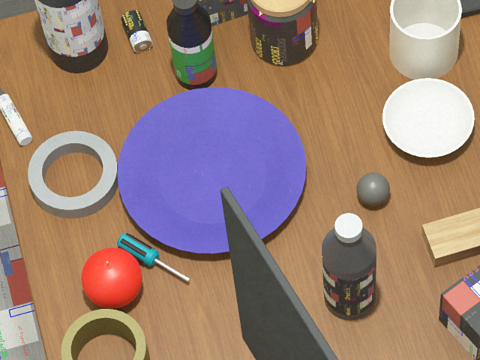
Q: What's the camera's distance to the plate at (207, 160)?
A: That's 2.23 m.
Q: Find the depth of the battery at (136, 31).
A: The battery at (136, 31) sits about 2.30 m away.
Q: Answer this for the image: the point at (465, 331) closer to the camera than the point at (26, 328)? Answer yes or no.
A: Yes.
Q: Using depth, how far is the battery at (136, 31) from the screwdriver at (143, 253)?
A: That's roughly 0.32 m.
